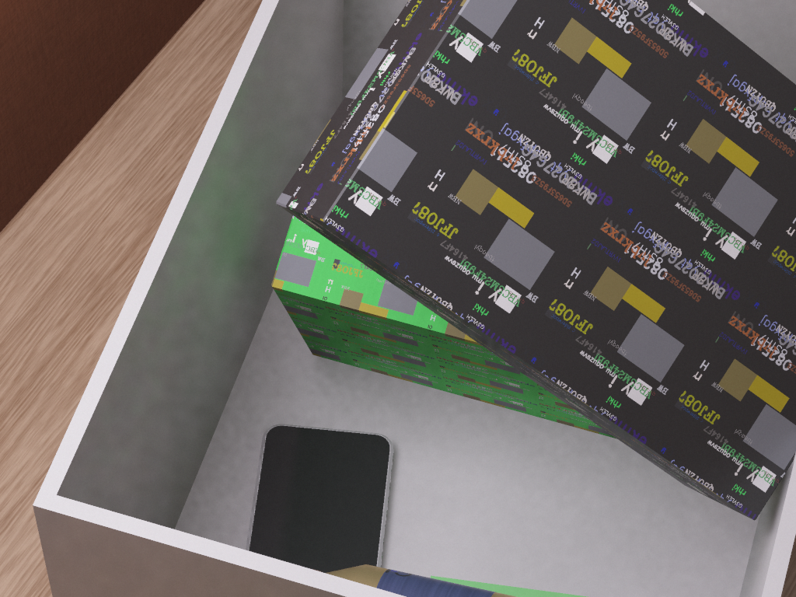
Pixel (230,319) has a depth from the camera of 1163 millimetres.
The distance from the camera to pixel (213,424) comes out to 1190 millimetres.
The image puts pixel (672,360) at a depth of 932 millimetres.
The camera is separated from pixel (752,164) by 931 millimetres.
